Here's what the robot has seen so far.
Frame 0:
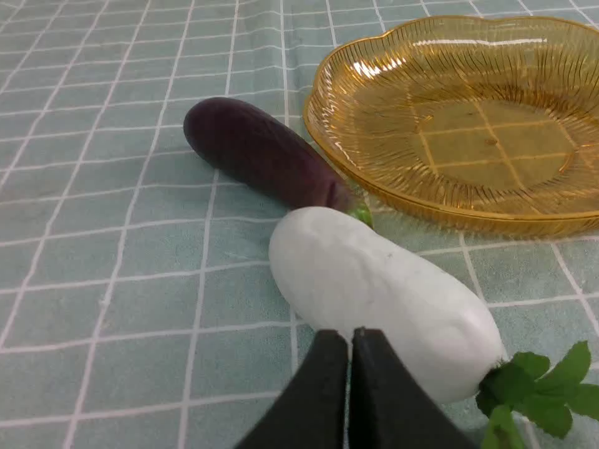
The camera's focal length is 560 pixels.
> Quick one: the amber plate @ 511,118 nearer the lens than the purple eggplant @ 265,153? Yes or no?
no
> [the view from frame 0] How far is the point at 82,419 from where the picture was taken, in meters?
approximately 0.247 metres
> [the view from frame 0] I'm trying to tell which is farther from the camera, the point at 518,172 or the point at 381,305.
the point at 518,172
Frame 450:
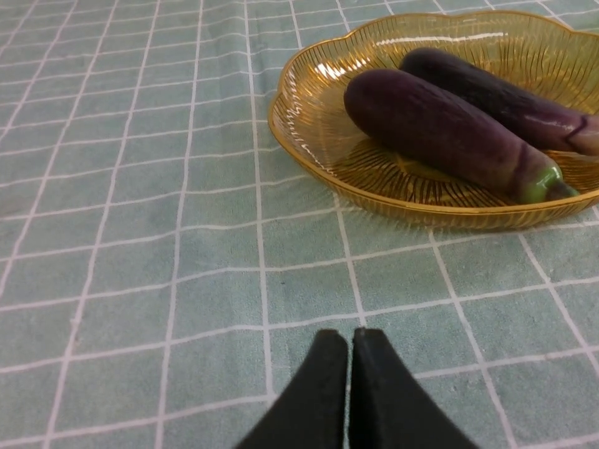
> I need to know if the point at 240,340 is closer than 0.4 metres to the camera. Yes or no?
yes
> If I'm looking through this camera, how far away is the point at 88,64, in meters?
approximately 0.528 metres
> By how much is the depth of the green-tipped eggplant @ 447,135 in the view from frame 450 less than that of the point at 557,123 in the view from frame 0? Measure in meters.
0.058 metres
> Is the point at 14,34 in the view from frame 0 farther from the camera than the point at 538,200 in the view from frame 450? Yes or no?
yes
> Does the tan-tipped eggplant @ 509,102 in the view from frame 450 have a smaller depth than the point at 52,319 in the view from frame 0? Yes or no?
no
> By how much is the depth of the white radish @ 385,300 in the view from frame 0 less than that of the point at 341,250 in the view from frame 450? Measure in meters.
0.098 metres
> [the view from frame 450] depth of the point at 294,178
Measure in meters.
approximately 0.367 metres
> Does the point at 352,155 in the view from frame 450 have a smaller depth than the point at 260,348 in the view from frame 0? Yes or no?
no
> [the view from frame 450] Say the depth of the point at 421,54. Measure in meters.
approximately 0.384 metres
